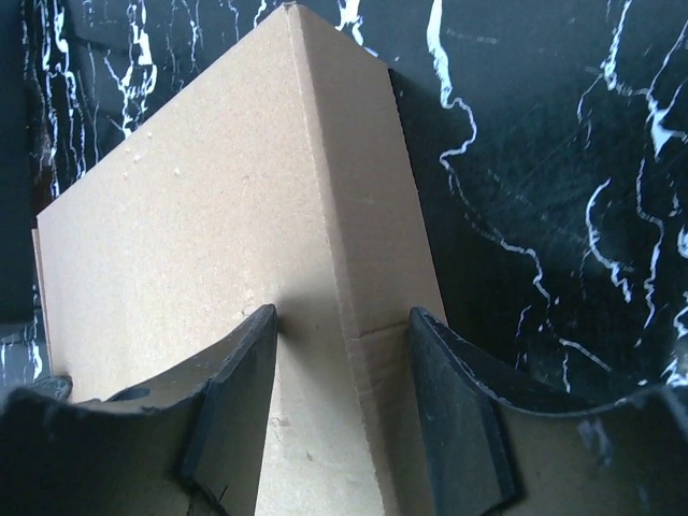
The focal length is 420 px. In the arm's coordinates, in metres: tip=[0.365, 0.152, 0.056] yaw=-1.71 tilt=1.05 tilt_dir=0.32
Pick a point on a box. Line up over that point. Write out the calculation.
Box: at (263, 188)
Spot straight below the gripper: (343, 317)
Offset right in the image ≈ -0.020 m
Offset up in the image ≈ 0.046 m
Image right, in the arm's axes = (cos(yaw), sin(yaw)) = (cos(-1.71), sin(-1.71)) = (-0.139, -0.990)
Image up, in the arm's axes = (-sin(yaw), cos(yaw)) = (0.990, -0.139)
Move = offset right × image right + offset up × image up = -0.020 × (-0.139, -0.990) + 0.046 × (0.990, -0.139) = (0.048, 0.013) m
Goal = tip + move = (0.365, 0.152) + (0.048, 0.013) = (0.413, 0.165) m
Distance to move = √(0.048² + 0.013²) = 0.050 m
Lined up already (within 0.02 m)? 0.050 ≥ 0.02, so no
